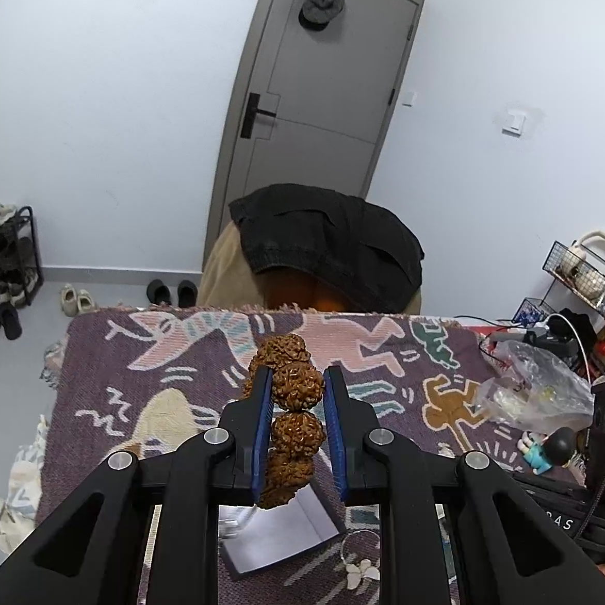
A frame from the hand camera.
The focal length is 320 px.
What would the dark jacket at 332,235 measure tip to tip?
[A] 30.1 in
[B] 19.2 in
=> B
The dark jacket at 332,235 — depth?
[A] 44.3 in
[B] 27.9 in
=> B
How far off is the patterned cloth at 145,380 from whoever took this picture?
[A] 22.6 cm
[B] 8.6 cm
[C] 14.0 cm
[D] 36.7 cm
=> D
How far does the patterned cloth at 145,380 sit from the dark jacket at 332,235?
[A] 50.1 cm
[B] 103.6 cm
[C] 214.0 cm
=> A
